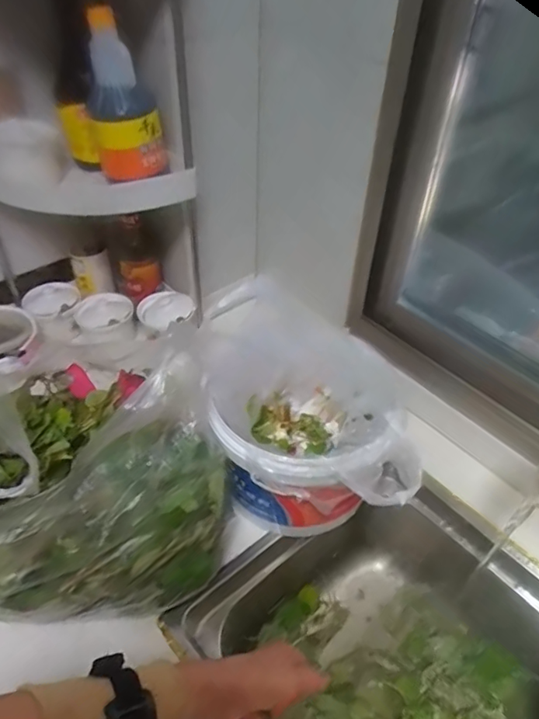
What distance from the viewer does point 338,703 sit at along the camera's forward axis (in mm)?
676

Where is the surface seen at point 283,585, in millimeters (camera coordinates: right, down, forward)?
(20, 347, 797)

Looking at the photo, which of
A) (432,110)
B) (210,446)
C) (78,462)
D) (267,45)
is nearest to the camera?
(78,462)

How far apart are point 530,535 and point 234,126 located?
713 millimetres

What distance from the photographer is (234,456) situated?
577mm

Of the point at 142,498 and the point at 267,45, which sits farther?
the point at 267,45

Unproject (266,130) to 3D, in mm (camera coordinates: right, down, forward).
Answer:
(-5, -370, 873)

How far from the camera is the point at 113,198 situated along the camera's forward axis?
708 millimetres

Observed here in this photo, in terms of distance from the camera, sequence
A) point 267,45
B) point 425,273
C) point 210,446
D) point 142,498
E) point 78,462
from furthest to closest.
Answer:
point 425,273 > point 267,45 > point 210,446 > point 142,498 > point 78,462

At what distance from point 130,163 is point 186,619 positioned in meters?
0.584

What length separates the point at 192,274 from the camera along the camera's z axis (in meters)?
0.922

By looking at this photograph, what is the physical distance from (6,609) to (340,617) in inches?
18.44

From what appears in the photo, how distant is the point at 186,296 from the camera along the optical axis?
95.3cm

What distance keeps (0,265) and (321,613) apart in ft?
2.451

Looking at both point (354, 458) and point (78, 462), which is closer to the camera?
point (78, 462)

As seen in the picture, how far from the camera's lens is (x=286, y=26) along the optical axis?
2.554ft

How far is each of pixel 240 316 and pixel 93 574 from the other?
1.008ft

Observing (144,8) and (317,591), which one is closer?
(144,8)

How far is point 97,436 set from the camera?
0.440 metres

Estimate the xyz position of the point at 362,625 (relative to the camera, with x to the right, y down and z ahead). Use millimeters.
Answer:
(136, 390, 763)

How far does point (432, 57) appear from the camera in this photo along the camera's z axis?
0.621 metres

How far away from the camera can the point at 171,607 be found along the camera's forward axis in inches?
23.19

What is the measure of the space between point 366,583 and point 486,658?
185 millimetres
